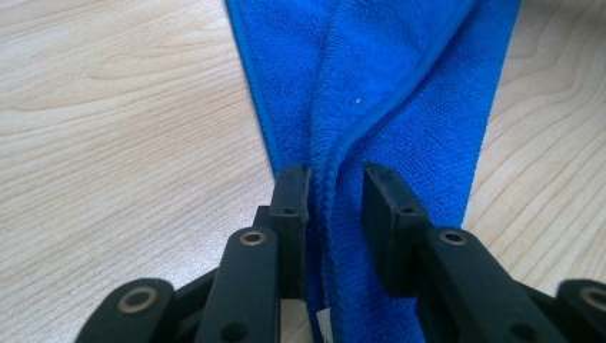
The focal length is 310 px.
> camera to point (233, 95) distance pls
5.4 inches.
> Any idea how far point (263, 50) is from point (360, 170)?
3.0 inches.
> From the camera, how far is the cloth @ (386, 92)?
5.0 inches.
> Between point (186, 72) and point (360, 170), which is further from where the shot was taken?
Point (186, 72).
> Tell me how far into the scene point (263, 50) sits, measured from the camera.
5.6 inches.
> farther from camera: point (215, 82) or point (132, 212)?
Point (215, 82).
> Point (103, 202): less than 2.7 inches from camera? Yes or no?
No.
